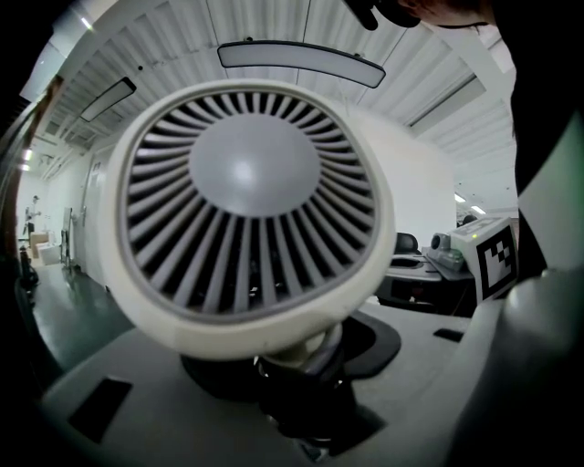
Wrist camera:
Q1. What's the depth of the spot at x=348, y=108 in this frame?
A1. Depth: 132 centimeters.

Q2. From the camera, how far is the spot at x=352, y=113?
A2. Roughly 134 centimeters.

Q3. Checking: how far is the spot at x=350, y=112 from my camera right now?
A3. It's roughly 134 centimeters from the lens.

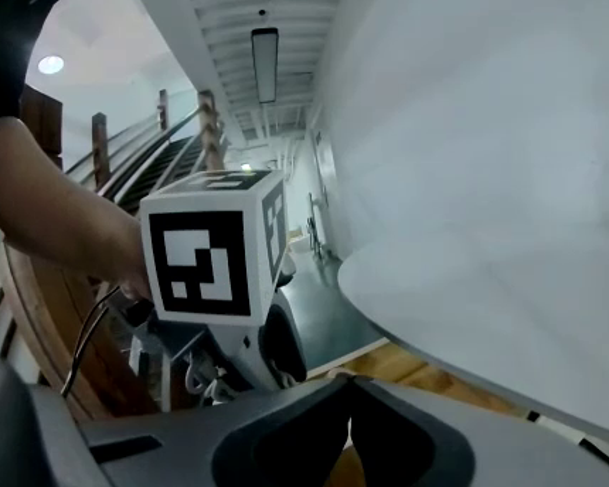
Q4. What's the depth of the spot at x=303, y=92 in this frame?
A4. Depth: 304 centimeters.

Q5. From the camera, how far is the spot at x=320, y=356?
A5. Roughly 159 centimeters.

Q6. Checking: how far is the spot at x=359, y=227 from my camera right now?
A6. It's roughly 232 centimeters from the lens.

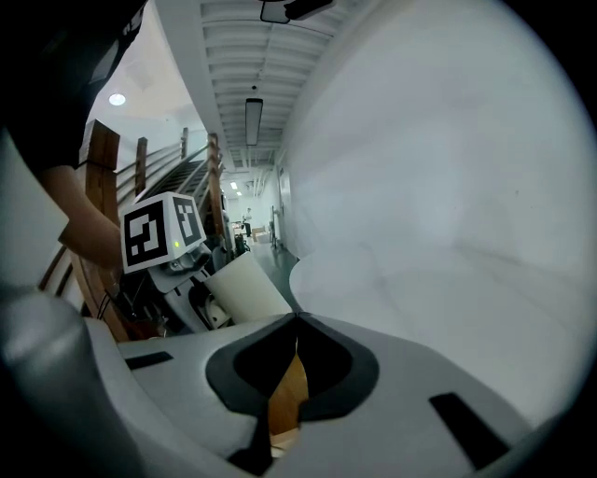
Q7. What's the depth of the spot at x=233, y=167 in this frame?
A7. Depth: 390 centimeters.

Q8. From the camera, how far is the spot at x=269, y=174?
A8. Roughly 434 centimeters.

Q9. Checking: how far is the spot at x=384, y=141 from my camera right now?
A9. It's roughly 67 centimeters from the lens.

